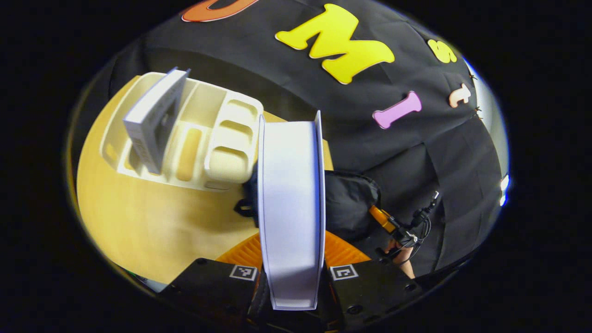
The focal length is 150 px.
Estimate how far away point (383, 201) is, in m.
0.96
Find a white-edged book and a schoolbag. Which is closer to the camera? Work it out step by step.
White-edged book: pixel (290, 203), depth ≈ 8.5 cm
Schoolbag: pixel (351, 203), depth ≈ 39.4 cm
Comparison: 8.5 < 39.4
Answer: white-edged book
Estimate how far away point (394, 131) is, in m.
0.59
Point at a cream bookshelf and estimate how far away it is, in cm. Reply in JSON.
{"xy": [218, 138], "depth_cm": 25.1}
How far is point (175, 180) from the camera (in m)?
0.27
